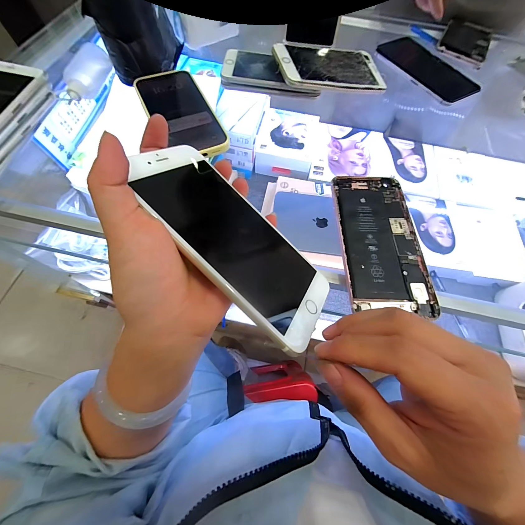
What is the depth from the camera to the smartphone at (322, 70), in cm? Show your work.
Edge pixels: (277, 64), (380, 74)
Actual span across the line of sight ≈ 13.9 cm
Span in the image = sqrt((380 - 277)^2 + (74 - 64)^2) = 103 px
Focal length ≈ 240 px
Distance from the camera = focal length * actual span / span in the image = 240 * 13.9 / 103 = 32.4 cm
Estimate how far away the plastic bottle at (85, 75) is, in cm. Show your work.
Edge pixels: (100, 46), (69, 102)
Actual span across the line of sight ≈ 7.9 cm
Span in the image = sqrt((100 - 69)^2 + (102 - 46)^2) = 64 px
Distance from the camera = focal length * actual span / span in the image = 240 * 7.9 / 64 = 29.6 cm
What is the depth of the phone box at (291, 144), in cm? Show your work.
Edge pixels: (288, 111), (277, 177)
Actual span across the line of sight ≈ 17.2 cm
Span in the image = sqrt((288 - 277)^2 + (177 - 111)^2) = 67 px
Distance from the camera = focal length * actual span / span in the image = 240 * 17.2 / 67 = 61.6 cm
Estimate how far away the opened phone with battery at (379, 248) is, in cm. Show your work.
Edge pixels: (335, 177), (436, 319)
Actual span across the line of sight ≈ 17.1 cm
Span in the image = sqrt((436 - 335)^2 + (319 - 177)^2) = 174 px
Distance from the camera = focal length * actual span / span in the image = 240 * 17.1 / 174 = 23.6 cm
